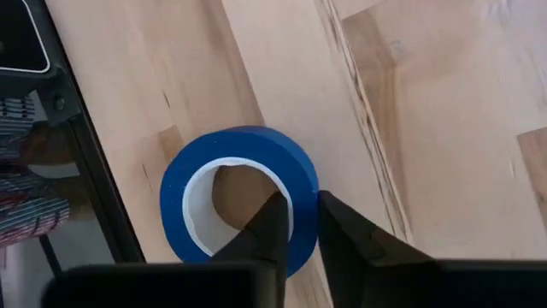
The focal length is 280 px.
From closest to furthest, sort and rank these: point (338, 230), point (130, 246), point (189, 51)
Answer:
point (338, 230), point (189, 51), point (130, 246)

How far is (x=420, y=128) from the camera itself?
0.353ft

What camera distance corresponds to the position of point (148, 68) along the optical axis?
132mm

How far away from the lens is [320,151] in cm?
11.9

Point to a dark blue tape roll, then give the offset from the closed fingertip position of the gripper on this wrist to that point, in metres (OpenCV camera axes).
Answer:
(239, 198), offset (-0.028, 0.002, 0.017)

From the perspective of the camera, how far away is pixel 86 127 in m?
0.142

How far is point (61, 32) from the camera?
142mm

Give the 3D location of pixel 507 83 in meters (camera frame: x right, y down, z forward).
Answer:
(0.082, -0.026, 0.098)

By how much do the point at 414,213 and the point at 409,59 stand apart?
61 millimetres

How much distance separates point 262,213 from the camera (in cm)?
8.4

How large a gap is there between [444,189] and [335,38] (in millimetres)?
74

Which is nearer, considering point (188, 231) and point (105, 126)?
point (188, 231)

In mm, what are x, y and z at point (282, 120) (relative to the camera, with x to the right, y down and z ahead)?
(2, -15, 120)

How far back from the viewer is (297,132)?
12.0 centimetres

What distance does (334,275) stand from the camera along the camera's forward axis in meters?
0.081

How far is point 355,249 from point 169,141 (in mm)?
105

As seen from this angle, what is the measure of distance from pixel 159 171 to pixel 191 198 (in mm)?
41

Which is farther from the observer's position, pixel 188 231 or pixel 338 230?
pixel 188 231
